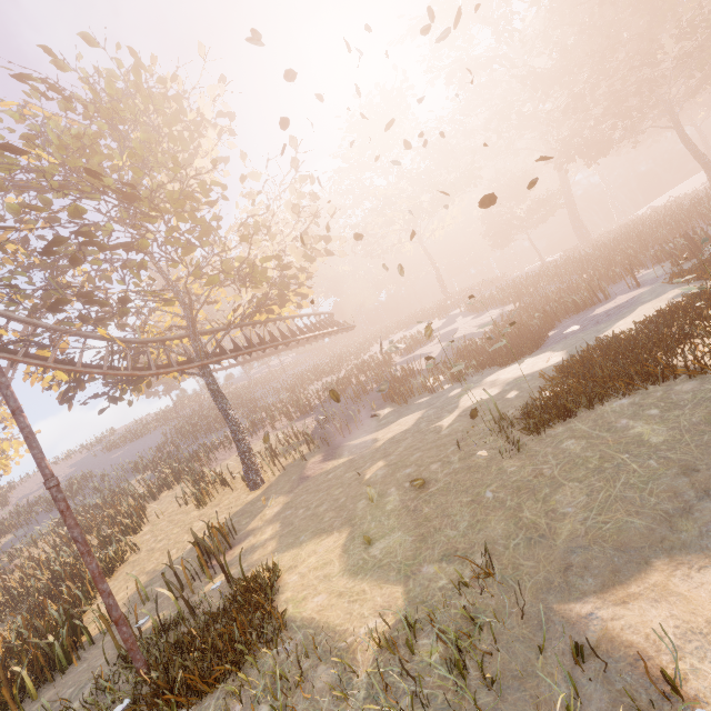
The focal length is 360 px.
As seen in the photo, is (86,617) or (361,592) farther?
(86,617)

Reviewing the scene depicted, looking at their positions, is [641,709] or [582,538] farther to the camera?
[582,538]

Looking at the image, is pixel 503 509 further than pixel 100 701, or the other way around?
pixel 100 701

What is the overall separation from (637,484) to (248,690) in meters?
5.77

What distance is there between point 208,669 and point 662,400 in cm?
807

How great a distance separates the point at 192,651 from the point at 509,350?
53.7 ft

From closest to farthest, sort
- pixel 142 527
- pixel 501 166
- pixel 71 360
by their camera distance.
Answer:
pixel 71 360, pixel 142 527, pixel 501 166

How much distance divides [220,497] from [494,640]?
16834mm

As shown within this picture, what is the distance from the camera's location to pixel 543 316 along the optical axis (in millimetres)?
19656

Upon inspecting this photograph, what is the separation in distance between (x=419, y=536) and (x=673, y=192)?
99.5 metres

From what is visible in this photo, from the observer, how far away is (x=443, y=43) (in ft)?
152

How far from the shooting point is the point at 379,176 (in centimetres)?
4366

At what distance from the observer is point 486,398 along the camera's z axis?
39.5 feet

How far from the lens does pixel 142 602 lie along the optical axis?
1049cm

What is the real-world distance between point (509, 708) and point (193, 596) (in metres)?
8.44

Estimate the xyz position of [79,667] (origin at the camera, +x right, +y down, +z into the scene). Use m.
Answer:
(-6.58, 7.43, 8.48)

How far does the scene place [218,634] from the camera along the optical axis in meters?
6.01

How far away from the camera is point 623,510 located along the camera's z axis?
4.48 metres

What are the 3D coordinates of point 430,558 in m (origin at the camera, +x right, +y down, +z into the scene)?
(1.17, 3.17, 5.55)

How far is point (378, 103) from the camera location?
41531mm

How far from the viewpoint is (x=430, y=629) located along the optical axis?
4355mm

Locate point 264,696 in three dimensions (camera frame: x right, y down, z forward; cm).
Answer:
(-113, 425, 444)

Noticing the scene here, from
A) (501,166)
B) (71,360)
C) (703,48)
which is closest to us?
(71,360)
